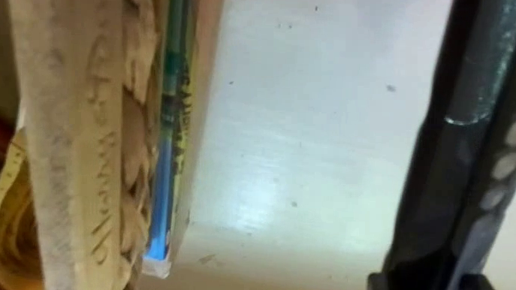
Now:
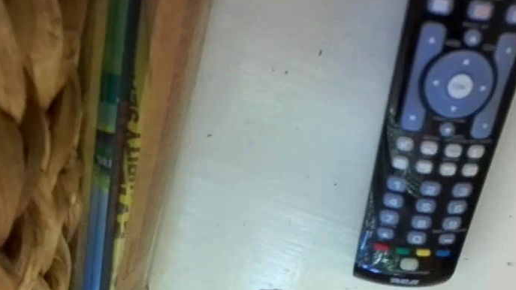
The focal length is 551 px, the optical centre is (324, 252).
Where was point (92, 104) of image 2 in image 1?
[160, 75]
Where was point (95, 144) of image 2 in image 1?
[162, 106]
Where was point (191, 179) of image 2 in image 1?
[218, 120]
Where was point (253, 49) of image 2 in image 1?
[262, 10]
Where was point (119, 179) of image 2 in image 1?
[177, 129]
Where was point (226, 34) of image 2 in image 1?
[240, 1]
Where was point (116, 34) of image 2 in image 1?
[174, 23]
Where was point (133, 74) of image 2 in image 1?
[186, 50]
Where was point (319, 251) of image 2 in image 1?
[326, 167]
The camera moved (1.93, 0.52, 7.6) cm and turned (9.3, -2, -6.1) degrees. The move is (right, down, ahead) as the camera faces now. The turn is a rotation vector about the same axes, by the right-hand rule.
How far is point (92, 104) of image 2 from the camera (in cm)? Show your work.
Same point in image 1: (160, 75)
Lens distortion: small
Corrected for the turn = (160, 75) rotated by (-9.3, 2, 6.1) degrees = (201, 156)
Parallax in x = 201 - 92 = 109 px
Pixels from centre = 201 - 324 = -123 px
Depth = (focal length × move right - pixels from centre × move ahead) / parallax = (551 × 1.93 - (-123) × 7.6) / 109 = (1063.43 - (-934.8)) / 109 = 1998.23 / 109 = 18.3 cm
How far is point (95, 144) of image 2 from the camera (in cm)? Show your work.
Same point in image 1: (162, 106)
Lens distortion: small
Corrected for the turn = (162, 106) rotated by (-9.3, 2, 6.1) degrees = (198, 185)
Parallax in x = 198 - 95 = 103 px
Pixels from centre = 198 - 324 = -126 px
Depth = (focal length × move right - pixels from centre × move ahead) / parallax = (551 × 1.93 - (-126) × 7.6) / 103 = (1063.43 - (-957.6)) / 103 = 2021.03 / 103 = 19.6 cm
